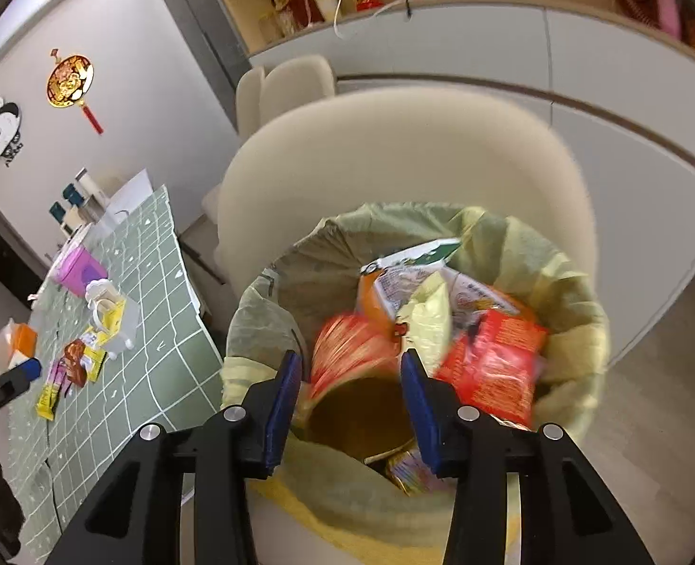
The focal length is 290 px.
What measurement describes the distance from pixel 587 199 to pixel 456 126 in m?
0.111

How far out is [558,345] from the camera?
129 mm

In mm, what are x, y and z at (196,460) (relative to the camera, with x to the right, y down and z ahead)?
(-41, 47, 60)

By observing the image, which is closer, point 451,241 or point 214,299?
point 451,241

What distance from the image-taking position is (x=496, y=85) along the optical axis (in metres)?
0.446

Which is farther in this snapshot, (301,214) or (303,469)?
(301,214)

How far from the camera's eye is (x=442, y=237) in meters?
0.222

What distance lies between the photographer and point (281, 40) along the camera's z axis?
807 mm

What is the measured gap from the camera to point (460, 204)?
0.687 ft

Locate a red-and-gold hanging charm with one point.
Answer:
[71,83]

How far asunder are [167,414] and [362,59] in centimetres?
89.0

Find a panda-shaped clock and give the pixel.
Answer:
(1, 128)

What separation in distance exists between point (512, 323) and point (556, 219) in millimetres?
86

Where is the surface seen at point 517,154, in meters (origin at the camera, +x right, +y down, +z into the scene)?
(0.118, -0.090, 0.165)

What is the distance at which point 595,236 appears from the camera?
0.515 feet

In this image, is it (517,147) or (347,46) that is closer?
(517,147)

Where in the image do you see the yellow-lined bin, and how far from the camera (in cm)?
(582, 327), 11.6 cm

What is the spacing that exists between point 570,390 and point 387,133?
0.211 meters

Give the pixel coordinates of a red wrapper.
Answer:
[350, 350]

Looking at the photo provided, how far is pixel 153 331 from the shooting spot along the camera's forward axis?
0.283 metres

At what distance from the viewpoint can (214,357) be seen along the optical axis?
268 millimetres
